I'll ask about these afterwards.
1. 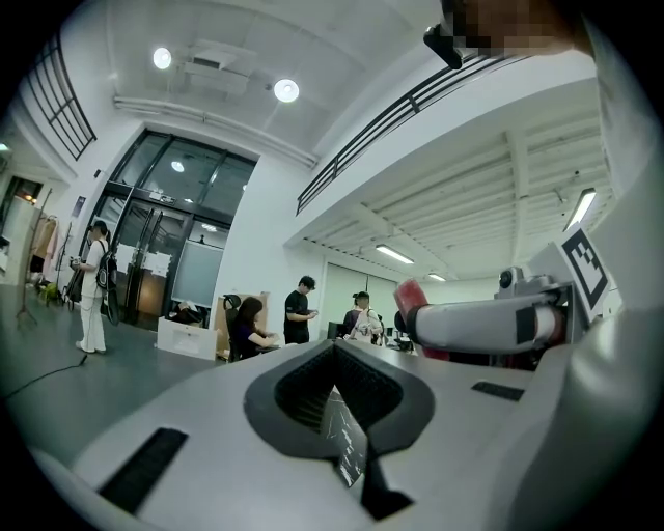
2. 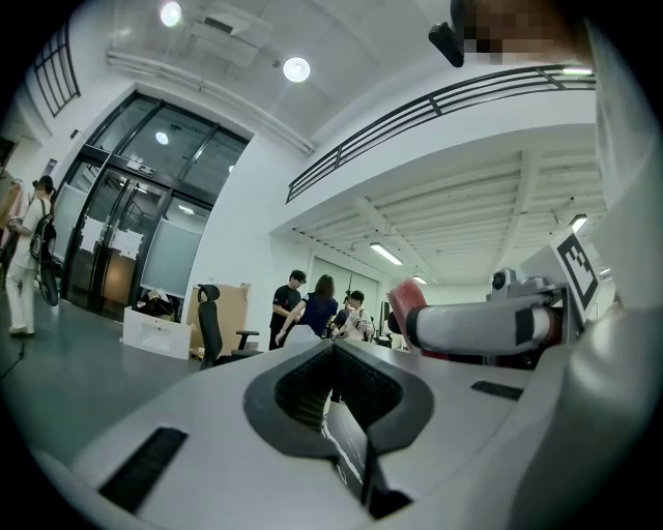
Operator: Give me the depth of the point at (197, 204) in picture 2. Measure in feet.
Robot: 8.1
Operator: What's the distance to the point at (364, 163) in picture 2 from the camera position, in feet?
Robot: 5.0
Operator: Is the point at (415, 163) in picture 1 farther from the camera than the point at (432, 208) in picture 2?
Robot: no
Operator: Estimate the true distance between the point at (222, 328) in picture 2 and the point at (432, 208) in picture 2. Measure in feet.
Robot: 13.1
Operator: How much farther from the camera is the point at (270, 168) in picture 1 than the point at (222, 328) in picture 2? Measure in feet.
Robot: 3.9
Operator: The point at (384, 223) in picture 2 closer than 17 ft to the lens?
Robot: yes
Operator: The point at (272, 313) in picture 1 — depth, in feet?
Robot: 10.6
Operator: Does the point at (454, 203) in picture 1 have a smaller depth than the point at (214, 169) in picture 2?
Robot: yes
